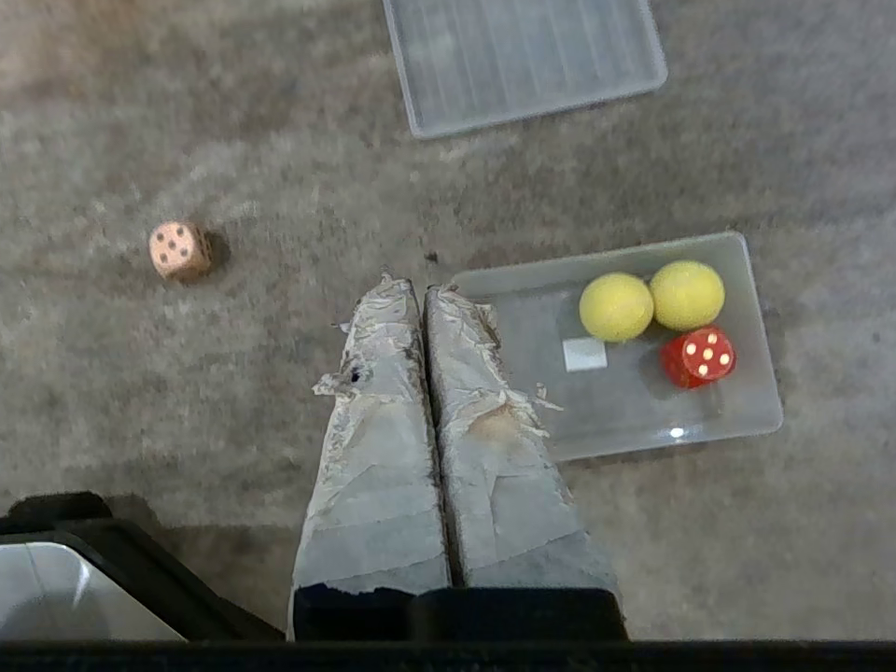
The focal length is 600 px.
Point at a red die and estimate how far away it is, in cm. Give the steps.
Position in the image: (698, 357)
Opposite edges: (688, 333), (708, 383)
Apparent size = sqrt((708 - 688)^2 + (383 - 333)^2) = 54 px
True size ≈ 4.8 cm
Depth = focal length * true size / apparent size = 600 * 4.8 / 54 = 53.3 cm
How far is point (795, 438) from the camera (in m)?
0.588
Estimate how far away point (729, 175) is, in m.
0.614
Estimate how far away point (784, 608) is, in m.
0.576
